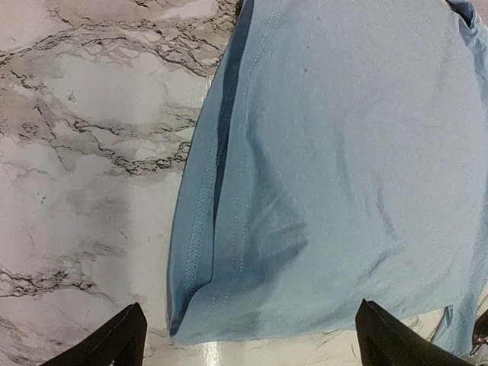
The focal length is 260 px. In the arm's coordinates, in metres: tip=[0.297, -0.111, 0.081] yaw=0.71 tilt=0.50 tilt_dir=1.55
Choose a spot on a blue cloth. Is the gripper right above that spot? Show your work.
Blue cloth: pixel (332, 192)
Going straight down, the gripper lands at: (211, 262)
Error right in the image ≈ 0.096 m
Error up in the image ≈ 0.043 m
Image right, in the arm's axes = (cos(yaw), sin(yaw)) = (cos(0.71), sin(0.71)) = (0.758, 0.652)
Image up, in the arm's axes = (-sin(yaw), cos(yaw)) = (-0.652, 0.758)
Move = error right * image right + error up * image up = 0.096 * (0.758, 0.652) + 0.043 * (-0.652, 0.758) = (0.045, 0.095) m
Target = tip + move = (0.297, -0.111) + (0.045, 0.095) = (0.342, -0.016) m
Distance to move = sqrt(0.045^2 + 0.095^2) = 0.105 m
Lined up (within 0.02 m)? 0.105 >= 0.02, so no
